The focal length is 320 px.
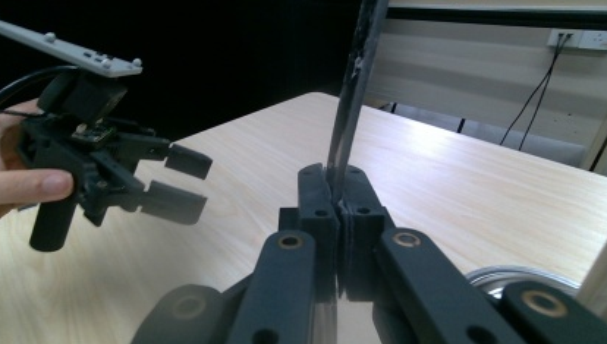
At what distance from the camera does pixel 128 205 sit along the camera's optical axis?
0.678 ft

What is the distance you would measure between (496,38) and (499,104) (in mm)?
262

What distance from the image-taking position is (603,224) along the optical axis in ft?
1.020

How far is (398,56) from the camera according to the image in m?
1.566

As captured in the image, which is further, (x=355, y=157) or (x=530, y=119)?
(x=530, y=119)

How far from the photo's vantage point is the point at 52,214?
0.240 m

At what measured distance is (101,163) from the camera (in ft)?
0.693

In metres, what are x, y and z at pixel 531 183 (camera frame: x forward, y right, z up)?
(0.372, 0.266, -0.014)

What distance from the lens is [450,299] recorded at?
5.3cm

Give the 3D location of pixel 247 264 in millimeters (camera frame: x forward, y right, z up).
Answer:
(297, -53, -86)

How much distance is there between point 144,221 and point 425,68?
1463 millimetres

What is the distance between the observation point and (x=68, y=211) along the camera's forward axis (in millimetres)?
244

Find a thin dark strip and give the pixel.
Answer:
(354, 91)

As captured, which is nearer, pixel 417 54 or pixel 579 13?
pixel 579 13

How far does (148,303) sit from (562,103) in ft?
4.772

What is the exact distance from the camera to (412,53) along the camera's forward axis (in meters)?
1.508

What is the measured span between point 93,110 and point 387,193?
29.7cm

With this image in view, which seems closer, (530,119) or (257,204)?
(257,204)
